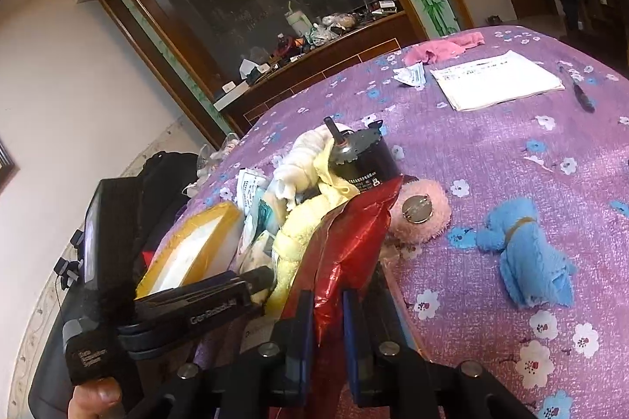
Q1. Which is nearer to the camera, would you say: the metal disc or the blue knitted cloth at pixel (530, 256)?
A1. blue knitted cloth

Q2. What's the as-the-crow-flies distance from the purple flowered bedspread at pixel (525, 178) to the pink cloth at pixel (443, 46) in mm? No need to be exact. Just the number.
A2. 462

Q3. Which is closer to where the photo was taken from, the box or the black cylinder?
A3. black cylinder

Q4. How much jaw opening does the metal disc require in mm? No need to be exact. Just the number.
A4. 24

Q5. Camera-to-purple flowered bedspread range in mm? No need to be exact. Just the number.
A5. 171

